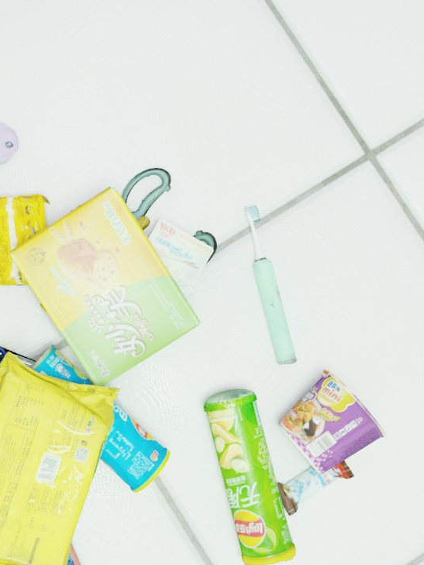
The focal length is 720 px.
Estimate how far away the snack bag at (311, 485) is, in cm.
96.6
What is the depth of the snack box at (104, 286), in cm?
92.3
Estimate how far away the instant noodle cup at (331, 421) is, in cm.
93.9
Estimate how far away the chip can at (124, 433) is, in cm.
93.7
